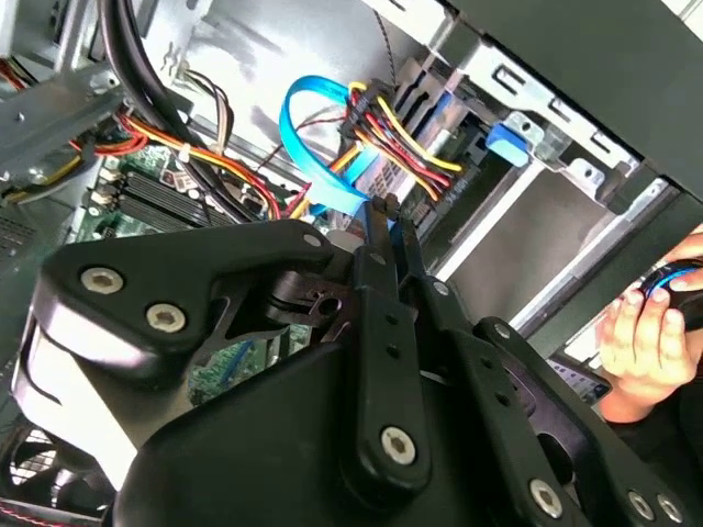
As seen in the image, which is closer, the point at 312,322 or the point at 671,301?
the point at 312,322

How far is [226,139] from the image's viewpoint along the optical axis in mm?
255

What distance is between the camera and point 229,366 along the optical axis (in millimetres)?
413

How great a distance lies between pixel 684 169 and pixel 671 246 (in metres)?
0.033

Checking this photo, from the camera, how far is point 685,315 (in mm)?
368

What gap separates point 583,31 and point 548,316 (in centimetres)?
11.7

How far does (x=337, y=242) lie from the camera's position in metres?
0.127

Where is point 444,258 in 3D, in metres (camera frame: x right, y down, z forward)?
(0.043, -0.001, 0.202)

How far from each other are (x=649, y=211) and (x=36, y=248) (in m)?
0.355

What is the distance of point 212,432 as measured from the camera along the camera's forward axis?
0.200ft

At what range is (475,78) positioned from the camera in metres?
0.145

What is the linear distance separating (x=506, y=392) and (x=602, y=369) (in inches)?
18.50

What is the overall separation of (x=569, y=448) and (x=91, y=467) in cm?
35.0

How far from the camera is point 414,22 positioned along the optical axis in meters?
0.134

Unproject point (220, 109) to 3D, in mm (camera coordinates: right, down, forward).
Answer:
(-76, -88, 251)

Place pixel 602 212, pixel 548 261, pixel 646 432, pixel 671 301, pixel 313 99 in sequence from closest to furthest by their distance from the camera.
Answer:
pixel 602 212 → pixel 548 261 → pixel 313 99 → pixel 671 301 → pixel 646 432

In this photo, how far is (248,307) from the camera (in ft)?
0.351

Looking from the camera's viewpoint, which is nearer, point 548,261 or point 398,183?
point 398,183

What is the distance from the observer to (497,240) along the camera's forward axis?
28.4 centimetres

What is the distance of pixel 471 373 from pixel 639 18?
12.6 cm

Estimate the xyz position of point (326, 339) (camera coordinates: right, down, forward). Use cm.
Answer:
(-0.6, 1.9, 10.3)

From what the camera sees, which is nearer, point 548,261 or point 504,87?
point 504,87

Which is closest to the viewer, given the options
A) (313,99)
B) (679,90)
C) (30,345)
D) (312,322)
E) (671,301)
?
(30,345)
